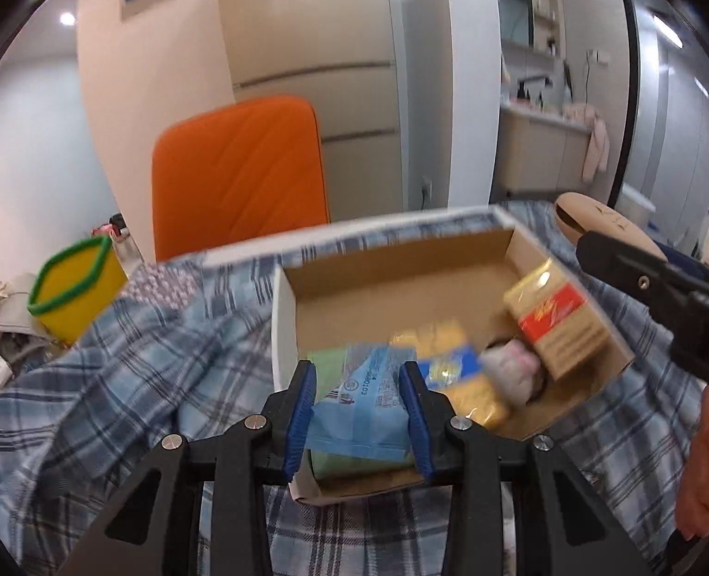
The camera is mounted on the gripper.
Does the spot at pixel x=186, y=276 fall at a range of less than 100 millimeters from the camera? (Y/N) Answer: N.
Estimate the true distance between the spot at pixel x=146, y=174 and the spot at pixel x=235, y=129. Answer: It comes to 1268 millimeters.
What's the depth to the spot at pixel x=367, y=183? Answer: Its depth is about 976 millimeters.
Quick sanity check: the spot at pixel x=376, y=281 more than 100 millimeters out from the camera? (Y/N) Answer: Y.
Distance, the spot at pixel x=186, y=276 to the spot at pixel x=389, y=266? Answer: Around 231 millimeters.
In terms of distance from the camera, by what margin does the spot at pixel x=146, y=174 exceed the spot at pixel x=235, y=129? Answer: Roughly 780 millimeters.
